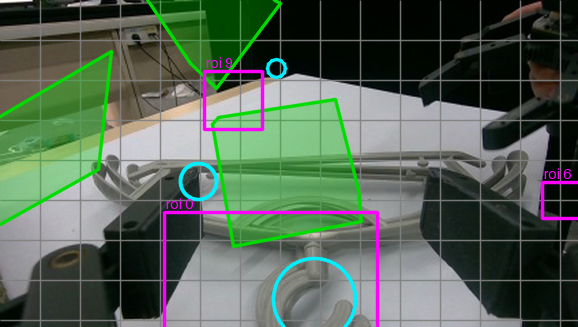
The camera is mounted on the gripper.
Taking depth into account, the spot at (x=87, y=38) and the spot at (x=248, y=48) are 71 centimeters apart.
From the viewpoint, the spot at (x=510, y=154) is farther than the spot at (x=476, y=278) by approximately 25 centimeters.
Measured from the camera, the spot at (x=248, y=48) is 136 centimeters away.
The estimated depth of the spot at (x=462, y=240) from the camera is 8 centimeters.
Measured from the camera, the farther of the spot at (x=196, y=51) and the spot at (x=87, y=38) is the spot at (x=196, y=51).
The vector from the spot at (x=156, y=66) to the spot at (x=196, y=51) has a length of 23 centimeters.
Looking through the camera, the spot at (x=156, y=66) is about 152 centimeters away.
